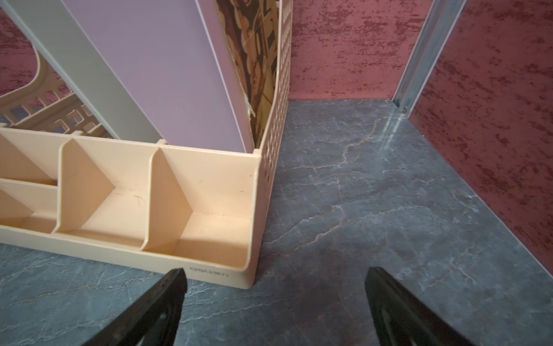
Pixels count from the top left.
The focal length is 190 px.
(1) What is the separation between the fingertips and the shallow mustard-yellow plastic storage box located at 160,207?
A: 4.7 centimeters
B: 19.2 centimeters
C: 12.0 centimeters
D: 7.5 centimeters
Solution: C
